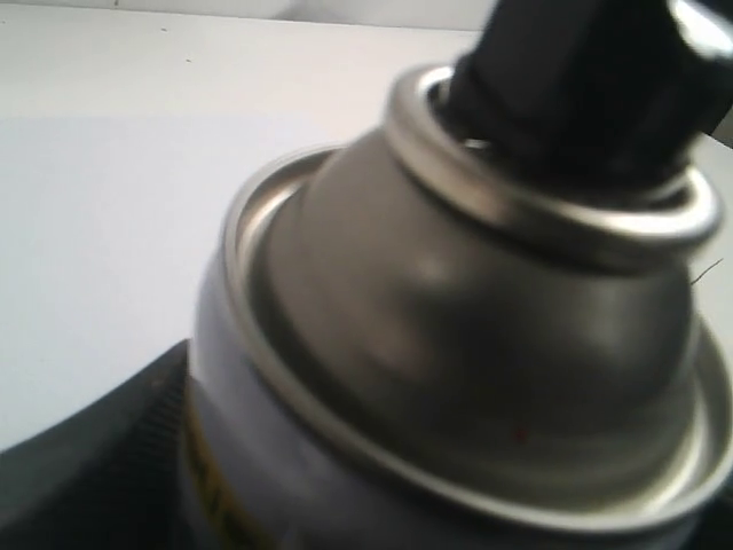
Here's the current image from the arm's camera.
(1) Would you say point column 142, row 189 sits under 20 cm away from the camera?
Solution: No.
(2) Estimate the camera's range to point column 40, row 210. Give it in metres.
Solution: About 0.236 m.
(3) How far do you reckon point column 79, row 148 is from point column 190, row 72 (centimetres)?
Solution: The distance is about 12.5 cm.
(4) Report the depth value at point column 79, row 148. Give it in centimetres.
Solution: Roughly 27.7 cm from the viewpoint.
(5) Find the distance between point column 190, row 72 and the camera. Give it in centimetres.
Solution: I'd say 37.9 cm.
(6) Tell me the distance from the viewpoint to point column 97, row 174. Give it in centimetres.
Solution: 26.6 cm from the camera.
